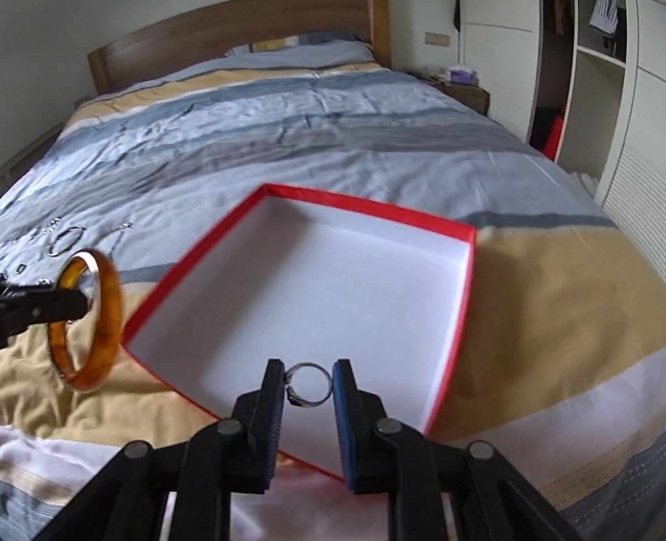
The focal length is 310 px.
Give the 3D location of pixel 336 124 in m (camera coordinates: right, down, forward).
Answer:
(0.010, -0.285, 0.552)

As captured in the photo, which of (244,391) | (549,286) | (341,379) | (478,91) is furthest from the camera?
(478,91)

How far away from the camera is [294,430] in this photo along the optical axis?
172 millimetres

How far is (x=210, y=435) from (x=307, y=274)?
0.197 meters

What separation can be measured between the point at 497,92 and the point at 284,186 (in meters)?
1.678

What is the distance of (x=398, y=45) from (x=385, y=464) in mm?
2085

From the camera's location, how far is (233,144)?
510 millimetres

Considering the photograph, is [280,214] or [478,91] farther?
[478,91]

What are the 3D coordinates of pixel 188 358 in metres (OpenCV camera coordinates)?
(-0.107, 0.065, 0.205)

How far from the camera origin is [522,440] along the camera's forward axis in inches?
5.62

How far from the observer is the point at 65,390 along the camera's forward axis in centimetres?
17.5

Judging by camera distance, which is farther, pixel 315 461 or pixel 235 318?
pixel 235 318

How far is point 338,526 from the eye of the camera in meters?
0.122

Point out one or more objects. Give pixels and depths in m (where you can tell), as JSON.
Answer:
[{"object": "red box", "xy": [456, 234], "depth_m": 0.243}, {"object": "bed", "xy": [364, 116], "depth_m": 0.591}, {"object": "small silver ring", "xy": [307, 385]}]

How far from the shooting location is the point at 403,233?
271mm

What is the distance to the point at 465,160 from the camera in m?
0.407

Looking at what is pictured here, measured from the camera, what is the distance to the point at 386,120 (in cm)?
56.6

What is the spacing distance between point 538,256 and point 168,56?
2.022m
